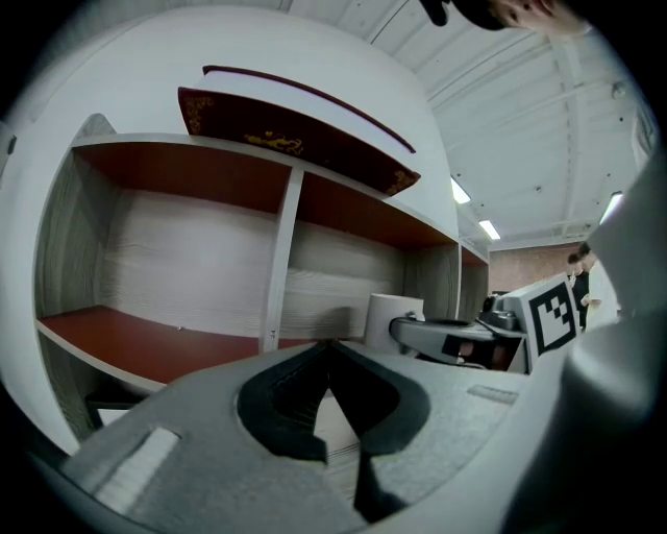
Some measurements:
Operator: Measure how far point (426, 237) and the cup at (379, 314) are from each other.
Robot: 17.1 centimetres
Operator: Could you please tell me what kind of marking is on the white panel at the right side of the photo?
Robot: A black and white square marker pattern
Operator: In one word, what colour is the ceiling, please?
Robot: White
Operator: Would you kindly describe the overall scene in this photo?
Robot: A wide, fisheye view shows gripper jaws in front of an open shelving unit with reddish-brown surfaces and pale wood-look backing. A dark red item with gold decoration rests on top of the unit, and a white cylindrical object is near another gripper-like device on the right. People are partly visible in the background under a white ceiling with bright lights.
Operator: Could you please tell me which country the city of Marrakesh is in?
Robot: Marrakesh is in Morocco.
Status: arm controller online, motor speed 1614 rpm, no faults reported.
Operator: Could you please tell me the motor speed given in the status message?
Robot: The motor speed is 1614 rpm.
